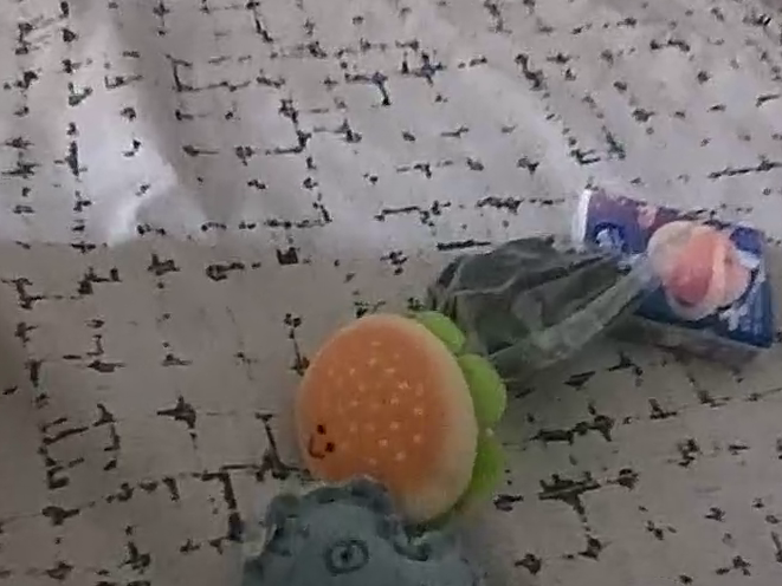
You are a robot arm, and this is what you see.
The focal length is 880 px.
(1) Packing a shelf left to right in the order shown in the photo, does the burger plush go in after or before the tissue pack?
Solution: before
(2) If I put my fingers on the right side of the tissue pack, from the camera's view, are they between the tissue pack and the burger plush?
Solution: no
